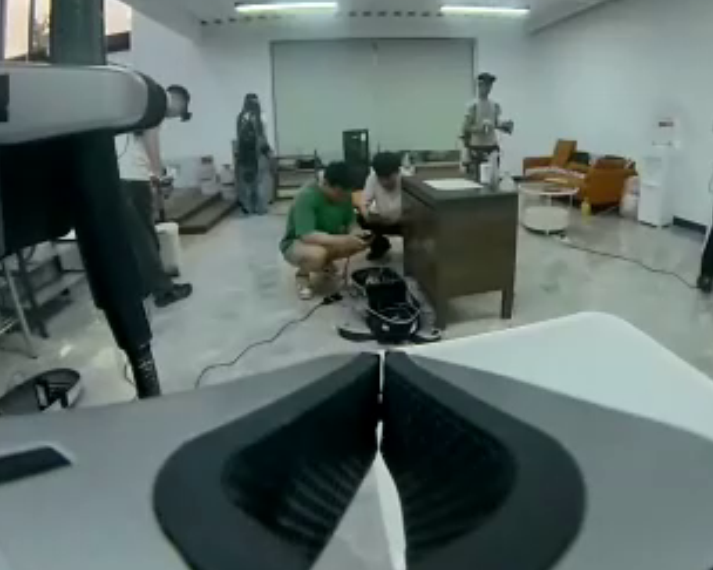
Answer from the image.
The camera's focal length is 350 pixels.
Depth to the spot at pixel [282, 167], please. Answer in feet. A rough figure will do. Answer in JSON.
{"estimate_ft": 18}
Tell me the distance from the viewpoint to the spot at pixel [247, 5]. Answer in feet. A rough figure will do. Answer in JSON.
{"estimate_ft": 11}
Need the farther of the spot at pixel [608, 275] and the spot at pixel [231, 221] from the camera. Answer in JSON.
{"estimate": "spot at pixel [231, 221]"}
By how much does the camera's distance to the spot at pixel [216, 158] exceed its distance to the spot at pixel [681, 1] in feet? A rough figure will do. Answer in JSON.
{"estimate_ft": 12}
